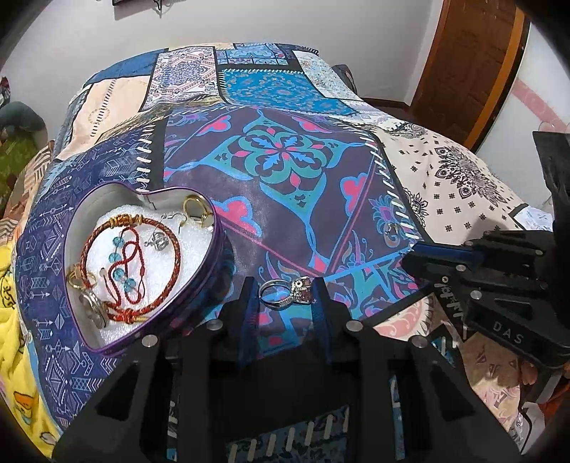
Where in the image do you see a heart-shaped purple tin, and how far from the camera (in centimeters)?

(214, 256), 10.0 cm

In this picture, how far from the camera is the silver charm @ (159, 241)? Report lengths in centimeters. Answer in a sentence.

It's roughly 10.5 cm from the lens.

how far is it the surface at (438, 110) to the surface at (378, 236)
Report lengths in centimeters. Tell me briefly.

Somewhere around 198.9 cm.

Work out how far the surface at (197, 212) is from the camera's viewpoint. Report lengths in centimeters. Tell me briefly.

Around 11.6 cm.

